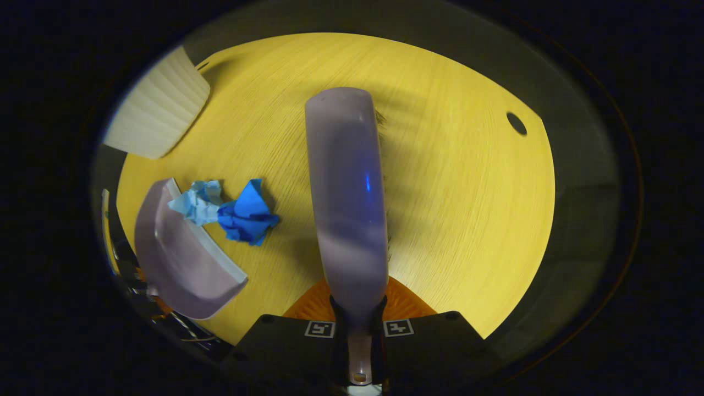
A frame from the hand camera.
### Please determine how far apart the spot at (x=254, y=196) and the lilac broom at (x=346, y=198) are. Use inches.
3.3 in

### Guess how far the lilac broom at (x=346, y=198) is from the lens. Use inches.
3.2 in

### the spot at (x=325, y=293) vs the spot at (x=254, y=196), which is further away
the spot at (x=254, y=196)

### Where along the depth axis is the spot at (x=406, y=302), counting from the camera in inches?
3.6 in

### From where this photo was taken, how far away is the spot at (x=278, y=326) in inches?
2.5 in

